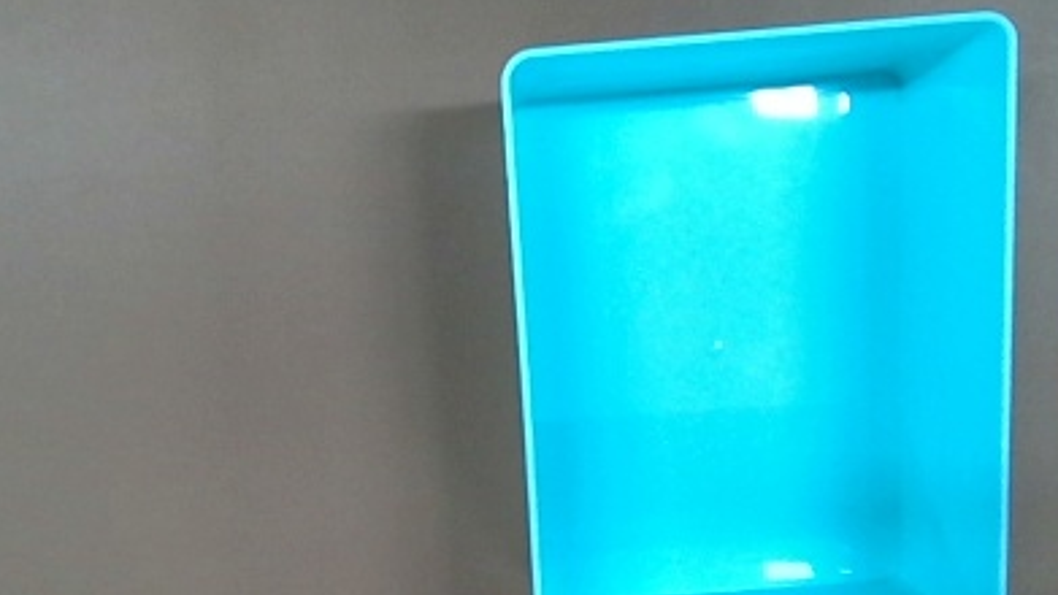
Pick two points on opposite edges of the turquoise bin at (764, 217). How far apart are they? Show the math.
True size ≈ 24.8 cm
Edge pixels: (522, 366), (1011, 336)
Size in the image = √((1011 − 522)² + (366 − 336)²) = 490 px
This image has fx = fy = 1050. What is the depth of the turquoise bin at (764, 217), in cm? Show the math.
Distance = focal length × true size ÷ size in the image = 1050 × 24.8 ÷ 490 = 53.1 cm
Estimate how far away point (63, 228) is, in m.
0.604
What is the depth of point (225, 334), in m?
0.612
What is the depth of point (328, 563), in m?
0.634
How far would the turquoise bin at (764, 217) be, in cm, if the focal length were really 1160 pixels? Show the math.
Distance = focal length × true size ÷ size in the image = 1160 × 24.8 ÷ 490 = 58.7 cm
